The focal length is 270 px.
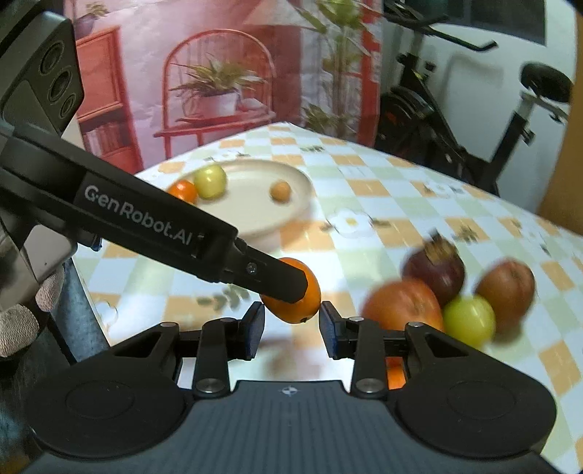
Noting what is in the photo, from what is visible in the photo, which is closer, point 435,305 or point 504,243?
point 435,305

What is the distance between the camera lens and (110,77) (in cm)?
63.1

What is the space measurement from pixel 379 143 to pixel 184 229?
137.3cm

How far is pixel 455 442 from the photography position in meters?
0.033

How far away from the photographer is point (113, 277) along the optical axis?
0.812 ft

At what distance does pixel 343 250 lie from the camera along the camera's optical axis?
278mm

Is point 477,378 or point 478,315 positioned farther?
point 478,315

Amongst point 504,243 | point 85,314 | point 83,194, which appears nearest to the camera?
point 83,194

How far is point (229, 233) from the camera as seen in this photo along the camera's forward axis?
97mm

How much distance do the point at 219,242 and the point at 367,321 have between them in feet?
0.204

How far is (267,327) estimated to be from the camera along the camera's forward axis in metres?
0.207

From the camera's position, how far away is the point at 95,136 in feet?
2.365

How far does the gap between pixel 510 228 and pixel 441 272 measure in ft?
0.821

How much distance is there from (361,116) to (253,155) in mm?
821

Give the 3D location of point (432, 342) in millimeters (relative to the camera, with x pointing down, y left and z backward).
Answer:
(34, -48, -77)

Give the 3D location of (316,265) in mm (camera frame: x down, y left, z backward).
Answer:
(25, -27, -262)

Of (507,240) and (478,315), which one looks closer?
(478,315)

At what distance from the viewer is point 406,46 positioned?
116.6 centimetres

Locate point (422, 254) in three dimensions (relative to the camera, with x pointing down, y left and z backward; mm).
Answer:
(12, -107, -199)

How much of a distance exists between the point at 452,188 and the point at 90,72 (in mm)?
1052

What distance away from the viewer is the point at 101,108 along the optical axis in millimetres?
678

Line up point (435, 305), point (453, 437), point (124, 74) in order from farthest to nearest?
point (124, 74)
point (435, 305)
point (453, 437)

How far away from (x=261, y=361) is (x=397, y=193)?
0.306 meters
